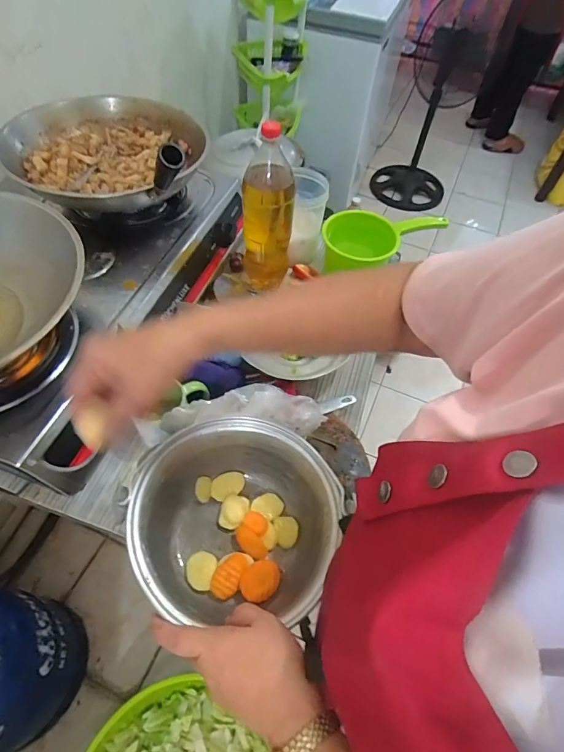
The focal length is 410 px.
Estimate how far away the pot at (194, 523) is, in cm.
48.0
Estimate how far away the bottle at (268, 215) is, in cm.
74.9
